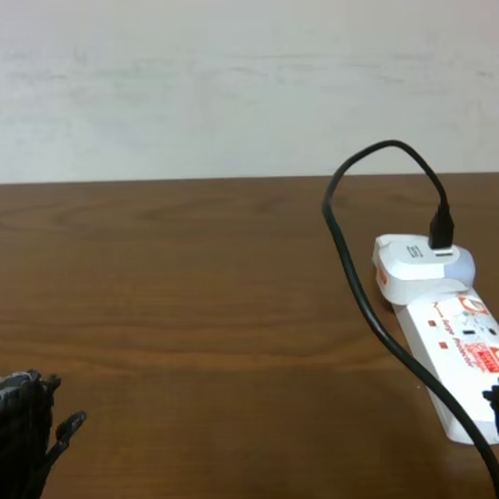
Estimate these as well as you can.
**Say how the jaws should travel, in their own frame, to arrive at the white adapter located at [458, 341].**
5.1 inches to the right, 4.4 inches down, 7.0 inches forward.

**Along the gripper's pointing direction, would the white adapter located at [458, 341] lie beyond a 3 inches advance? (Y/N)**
Y.

